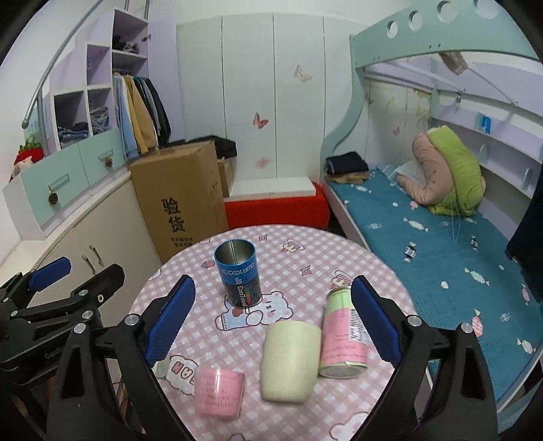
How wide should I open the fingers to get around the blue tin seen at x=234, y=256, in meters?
0.059 metres

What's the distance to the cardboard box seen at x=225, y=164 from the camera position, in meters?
1.413 metres

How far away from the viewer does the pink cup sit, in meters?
0.186 metres

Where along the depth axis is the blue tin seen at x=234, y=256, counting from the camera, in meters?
0.342 metres

